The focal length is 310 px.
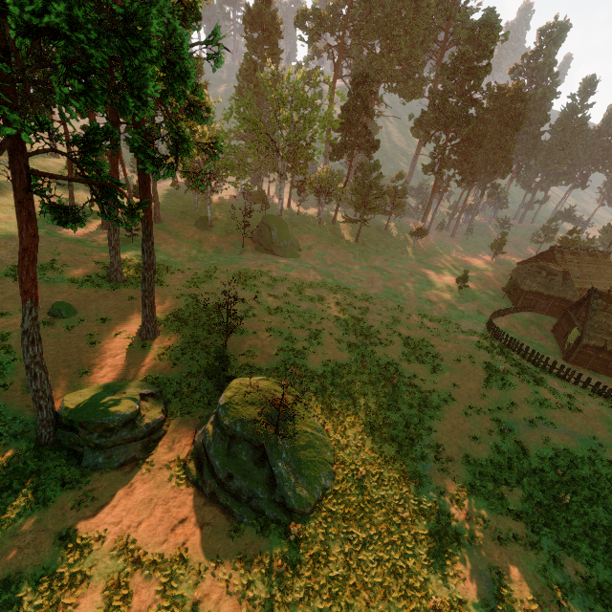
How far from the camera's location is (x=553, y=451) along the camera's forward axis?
65.7ft

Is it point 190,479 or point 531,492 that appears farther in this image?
point 531,492

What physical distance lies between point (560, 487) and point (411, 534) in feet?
34.3

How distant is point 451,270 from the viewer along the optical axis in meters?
54.2

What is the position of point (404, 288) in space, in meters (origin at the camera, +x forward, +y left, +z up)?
(44.28, -14.32, 2.56)

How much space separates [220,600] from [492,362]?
26.0 metres

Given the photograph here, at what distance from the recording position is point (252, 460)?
14984mm

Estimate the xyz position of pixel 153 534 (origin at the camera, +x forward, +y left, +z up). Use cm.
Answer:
(1286, 641, -958)

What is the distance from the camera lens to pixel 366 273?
154 feet

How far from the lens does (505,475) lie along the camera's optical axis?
18125mm

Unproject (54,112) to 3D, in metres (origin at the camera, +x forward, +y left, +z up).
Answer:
(31.44, 25.89, 19.89)

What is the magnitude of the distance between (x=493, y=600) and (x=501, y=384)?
15448 mm

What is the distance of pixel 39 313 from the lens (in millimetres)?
23109

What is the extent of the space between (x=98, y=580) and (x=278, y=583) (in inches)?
264

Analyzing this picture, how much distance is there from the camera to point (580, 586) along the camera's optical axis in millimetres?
13492

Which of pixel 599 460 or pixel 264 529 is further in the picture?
pixel 599 460

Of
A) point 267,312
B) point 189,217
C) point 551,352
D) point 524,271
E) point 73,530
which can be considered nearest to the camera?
point 73,530

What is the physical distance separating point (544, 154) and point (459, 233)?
92.3 feet

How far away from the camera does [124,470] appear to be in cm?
1487

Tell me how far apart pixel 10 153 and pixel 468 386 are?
98.2 feet

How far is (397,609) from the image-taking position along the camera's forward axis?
1216cm

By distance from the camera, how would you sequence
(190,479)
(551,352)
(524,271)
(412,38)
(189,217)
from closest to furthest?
(190,479), (551,352), (524,271), (189,217), (412,38)

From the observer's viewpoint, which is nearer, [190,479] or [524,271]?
[190,479]
